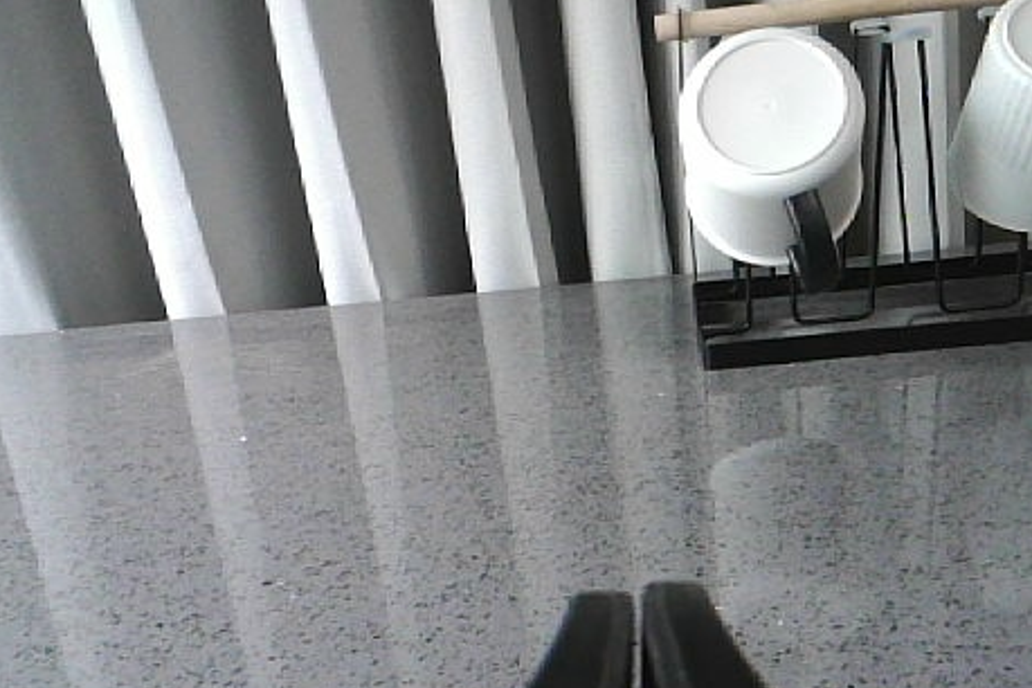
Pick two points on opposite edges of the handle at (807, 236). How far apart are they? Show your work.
Real span ≈ 4.8 cm
Edges: (793, 196), (826, 289)
Apparent span = sqrt((826 - 793)^2 + (289 - 196)^2) = 99 px
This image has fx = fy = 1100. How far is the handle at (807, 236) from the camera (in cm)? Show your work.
Depth = focal length * real span / apparent span = 1100 * 4.8 / 99 = 53.3 cm
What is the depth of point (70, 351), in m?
0.719
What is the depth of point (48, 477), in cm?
51.8
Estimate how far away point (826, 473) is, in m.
0.444
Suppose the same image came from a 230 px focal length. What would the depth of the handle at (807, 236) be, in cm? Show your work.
Depth = focal length * real span / apparent span = 230 * 4.8 / 99 = 11.2 cm
